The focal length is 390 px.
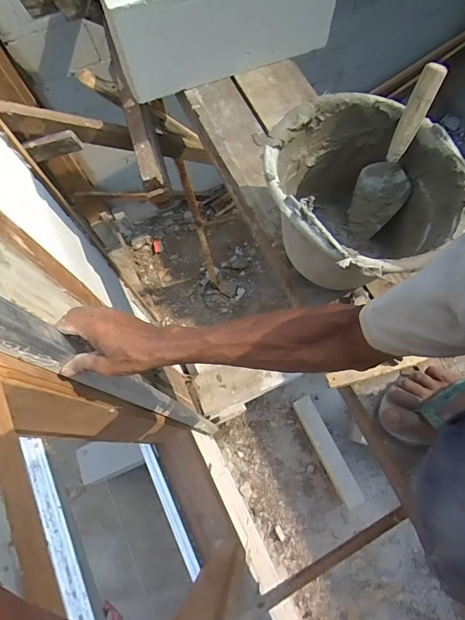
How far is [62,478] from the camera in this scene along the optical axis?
7.965 feet

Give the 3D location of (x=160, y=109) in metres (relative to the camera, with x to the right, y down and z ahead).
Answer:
(-0.247, -0.688, 1.312)

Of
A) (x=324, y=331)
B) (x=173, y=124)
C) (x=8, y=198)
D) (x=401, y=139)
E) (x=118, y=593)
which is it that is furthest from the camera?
(x=118, y=593)

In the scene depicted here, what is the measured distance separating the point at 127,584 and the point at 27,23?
2.93 metres

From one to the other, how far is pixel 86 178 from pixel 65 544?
2.29 meters

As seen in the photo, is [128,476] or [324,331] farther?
[128,476]

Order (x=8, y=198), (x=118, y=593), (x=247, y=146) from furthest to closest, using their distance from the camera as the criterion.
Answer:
(x=118, y=593) > (x=8, y=198) > (x=247, y=146)

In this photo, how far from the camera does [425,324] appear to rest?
34.1 centimetres

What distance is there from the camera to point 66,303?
78.3 centimetres

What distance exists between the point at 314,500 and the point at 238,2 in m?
2.40

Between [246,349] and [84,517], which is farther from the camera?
[84,517]

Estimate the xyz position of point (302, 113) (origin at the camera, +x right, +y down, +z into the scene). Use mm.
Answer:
(106, -294, 567)

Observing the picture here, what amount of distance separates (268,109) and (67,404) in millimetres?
695

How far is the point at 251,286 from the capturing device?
2.82 metres

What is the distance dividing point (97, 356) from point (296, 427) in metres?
2.15

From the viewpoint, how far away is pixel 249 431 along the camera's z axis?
2472 mm

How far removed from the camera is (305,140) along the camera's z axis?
2.019 ft

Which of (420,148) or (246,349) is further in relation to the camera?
(420,148)

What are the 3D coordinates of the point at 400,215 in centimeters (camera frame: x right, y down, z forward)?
(28.0, -15.8, 63.3)

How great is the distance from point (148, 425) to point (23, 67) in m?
1.75

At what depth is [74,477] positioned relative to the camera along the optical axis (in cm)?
245.8

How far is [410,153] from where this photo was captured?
0.58m

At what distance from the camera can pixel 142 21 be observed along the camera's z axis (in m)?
0.69
